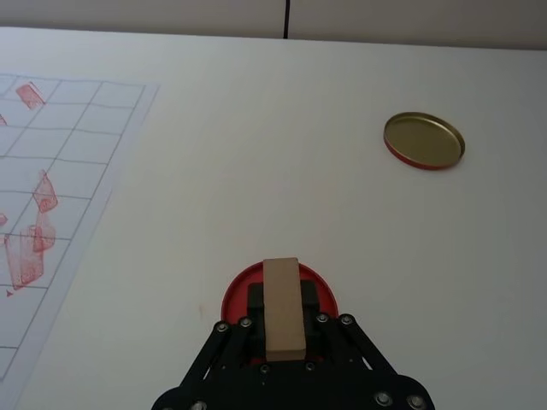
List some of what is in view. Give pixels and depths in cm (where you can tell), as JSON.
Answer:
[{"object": "gold disc", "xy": [425, 141], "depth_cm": 29.2}, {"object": "table", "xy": [257, 163], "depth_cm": 27.0}, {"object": "stamp", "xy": [282, 310]}]

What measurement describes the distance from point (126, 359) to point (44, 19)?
38.0 centimetres

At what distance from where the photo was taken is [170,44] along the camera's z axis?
1.153ft

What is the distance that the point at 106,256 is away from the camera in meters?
0.224

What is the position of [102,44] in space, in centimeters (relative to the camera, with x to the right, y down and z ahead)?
(-18.1, -16.8, 34.8)

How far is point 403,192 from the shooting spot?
0.265 metres

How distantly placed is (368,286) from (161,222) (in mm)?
152

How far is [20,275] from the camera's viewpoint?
21.3 cm

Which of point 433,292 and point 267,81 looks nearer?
point 433,292

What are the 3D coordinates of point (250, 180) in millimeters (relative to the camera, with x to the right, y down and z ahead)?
(-19, -19, 262)

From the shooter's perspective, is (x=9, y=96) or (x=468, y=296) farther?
(x=9, y=96)

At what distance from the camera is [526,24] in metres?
0.383

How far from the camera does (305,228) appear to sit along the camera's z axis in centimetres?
24.4

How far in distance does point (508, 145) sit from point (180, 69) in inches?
12.37

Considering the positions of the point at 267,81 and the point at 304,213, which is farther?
the point at 267,81

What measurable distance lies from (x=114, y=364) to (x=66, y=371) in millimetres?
26

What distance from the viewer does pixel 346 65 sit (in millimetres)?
348

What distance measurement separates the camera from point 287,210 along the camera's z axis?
0.250 meters
